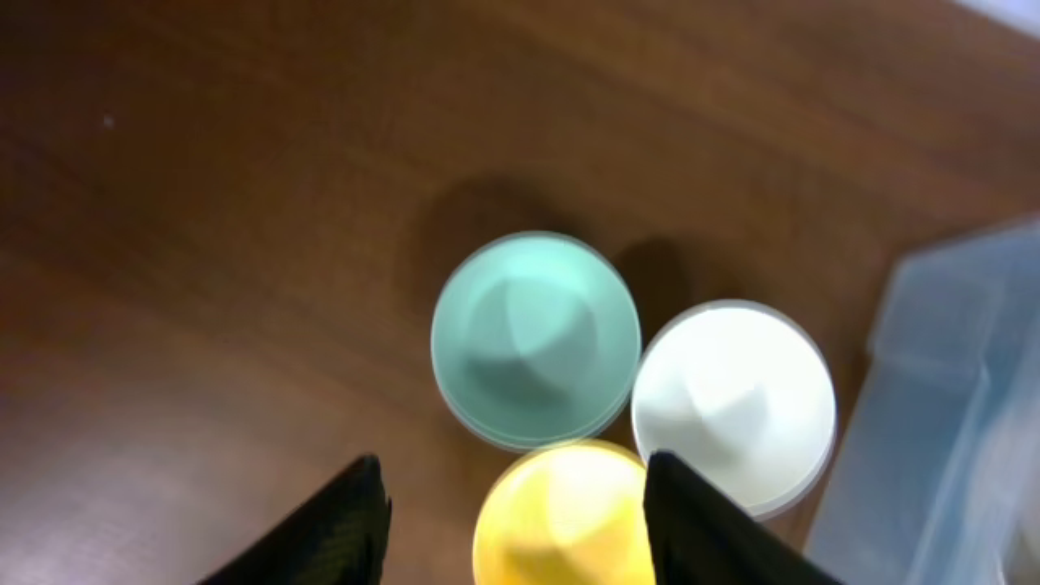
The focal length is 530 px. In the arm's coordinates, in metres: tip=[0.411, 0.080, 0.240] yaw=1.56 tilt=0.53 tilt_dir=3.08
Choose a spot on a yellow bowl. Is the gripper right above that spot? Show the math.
Yellow bowl: at (561, 525)
Going straight down, the gripper lands at: (507, 374)
Offset right in the picture ≈ 0.036 m
Offset up in the picture ≈ -0.098 m
Picture right, in the arm's axes = (cos(yaw), sin(yaw)) = (cos(1.56), sin(1.56)) = (0.011, 1.000)
Picture up, in the arm's axes = (-sin(yaw), cos(yaw)) = (-1.000, 0.011)
Move = offset right × picture right + offset up × picture up = 0.036 × (0.011, 1.000) + (-0.098) × (-1.000, 0.011) = (0.098, 0.035) m
Target = tip + move = (0.411, 0.080) + (0.098, 0.035) = (0.509, 0.115) m
Length of the move = √(0.098² + 0.035²) = 0.104 m
Lined up (within 0.02 m)? 0.104 ≥ 0.02, so no
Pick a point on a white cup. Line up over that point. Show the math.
White cup: at (735, 390)
Going straight down, the gripper lands at: (507, 374)
Offset right in the picture ≈ 0.151 m
Offset up in the picture ≈ -0.010 m
Picture right, in the arm's axes = (cos(yaw), sin(yaw)) = (cos(1.56), sin(1.56)) = (0.011, 1.000)
Picture up, in the arm's axes = (-sin(yaw), cos(yaw)) = (-1.000, 0.011)
Move = offset right × picture right + offset up × picture up = 0.151 × (0.011, 1.000) + (-0.010) × (-1.000, 0.011) = (0.012, 0.151) m
Target = tip + move = (0.411, 0.080) + (0.012, 0.151) = (0.423, 0.231) m
Length of the move = √(0.012² + 0.151²) = 0.151 m
Lined up before moving (within 0.02 m)? 0.151 ≥ 0.02, so no
